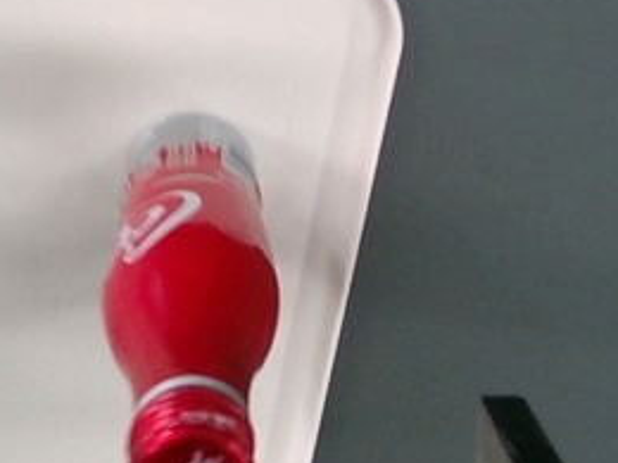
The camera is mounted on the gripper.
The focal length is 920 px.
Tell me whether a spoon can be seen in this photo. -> No, there's no spoon.
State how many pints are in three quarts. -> There are six pints in three quarts.
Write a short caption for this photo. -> A red bottle stands on a white tray beside a dark grey surface.
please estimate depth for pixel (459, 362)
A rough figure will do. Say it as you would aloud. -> four hundred twenty-one millimetres
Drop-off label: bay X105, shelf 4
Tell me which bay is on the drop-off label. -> The drop-off label says bay X105.
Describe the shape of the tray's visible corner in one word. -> Rounded
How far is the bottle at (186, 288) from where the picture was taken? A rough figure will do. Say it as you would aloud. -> two hundred forty-eight millimetres
